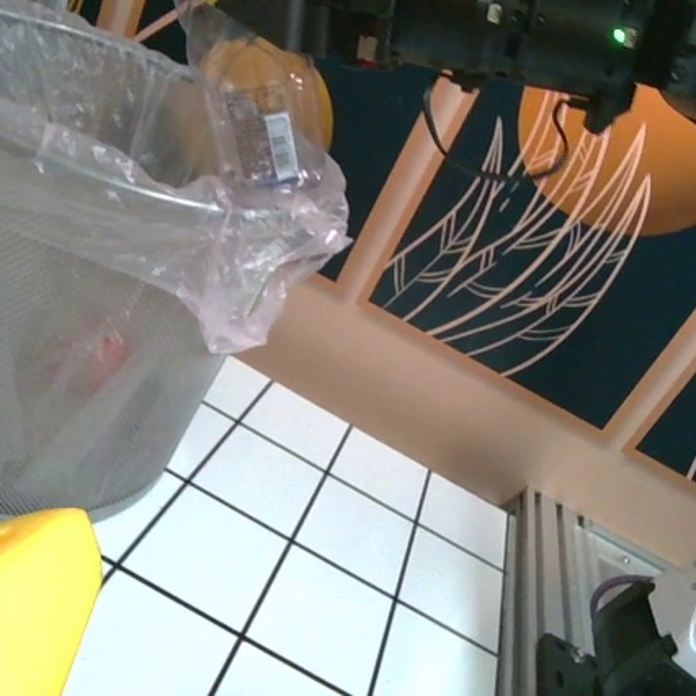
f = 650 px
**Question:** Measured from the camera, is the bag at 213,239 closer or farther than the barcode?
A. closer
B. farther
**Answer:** A. closer

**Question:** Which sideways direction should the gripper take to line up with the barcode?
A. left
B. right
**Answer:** A. left

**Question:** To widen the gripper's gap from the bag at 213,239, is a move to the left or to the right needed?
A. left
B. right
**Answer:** B. right

